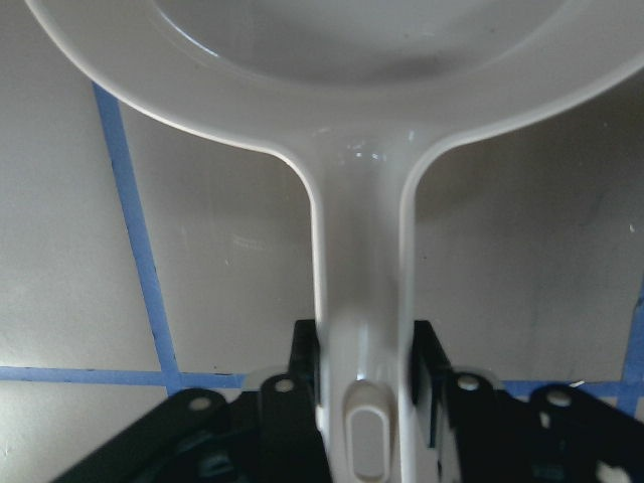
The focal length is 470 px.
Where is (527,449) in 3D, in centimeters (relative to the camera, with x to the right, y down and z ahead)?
(3.5, 3.7, 8.2)

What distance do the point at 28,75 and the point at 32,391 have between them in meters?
0.181

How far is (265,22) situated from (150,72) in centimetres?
4.9

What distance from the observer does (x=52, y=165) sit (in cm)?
22.0

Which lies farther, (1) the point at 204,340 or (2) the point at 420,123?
(1) the point at 204,340

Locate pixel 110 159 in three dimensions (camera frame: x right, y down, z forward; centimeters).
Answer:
(-10.1, -3.7, 21.6)

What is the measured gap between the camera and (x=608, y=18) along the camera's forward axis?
0.481 feet

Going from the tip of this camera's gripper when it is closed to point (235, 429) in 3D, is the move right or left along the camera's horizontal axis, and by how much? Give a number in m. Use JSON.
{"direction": "left", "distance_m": 0.032}

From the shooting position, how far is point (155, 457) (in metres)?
0.086

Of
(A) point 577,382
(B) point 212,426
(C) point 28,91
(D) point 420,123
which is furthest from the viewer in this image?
(A) point 577,382

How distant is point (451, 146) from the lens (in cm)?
13.6

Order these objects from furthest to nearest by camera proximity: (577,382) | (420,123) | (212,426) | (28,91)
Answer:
(577,382) → (28,91) → (420,123) → (212,426)

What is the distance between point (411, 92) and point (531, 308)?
0.386 ft

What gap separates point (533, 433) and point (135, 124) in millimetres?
193

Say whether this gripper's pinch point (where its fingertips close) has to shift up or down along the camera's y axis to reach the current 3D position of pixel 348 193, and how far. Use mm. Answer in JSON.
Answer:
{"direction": "up", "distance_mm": 54}

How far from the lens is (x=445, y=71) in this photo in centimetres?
17.9

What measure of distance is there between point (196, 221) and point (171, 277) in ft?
0.113

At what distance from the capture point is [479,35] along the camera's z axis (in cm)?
17.3

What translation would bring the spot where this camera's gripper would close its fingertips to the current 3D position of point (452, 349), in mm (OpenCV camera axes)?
(50, 17, 77)

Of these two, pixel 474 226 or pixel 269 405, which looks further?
pixel 474 226

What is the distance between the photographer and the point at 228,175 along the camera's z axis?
0.213 m

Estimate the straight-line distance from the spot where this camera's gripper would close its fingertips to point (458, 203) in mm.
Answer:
85

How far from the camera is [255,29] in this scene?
0.586 ft

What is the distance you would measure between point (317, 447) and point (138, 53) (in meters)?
0.140

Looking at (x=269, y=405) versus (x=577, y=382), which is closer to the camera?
(x=269, y=405)

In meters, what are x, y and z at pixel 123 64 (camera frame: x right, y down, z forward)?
(-0.065, -0.055, 0.149)

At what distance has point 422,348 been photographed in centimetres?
13.6
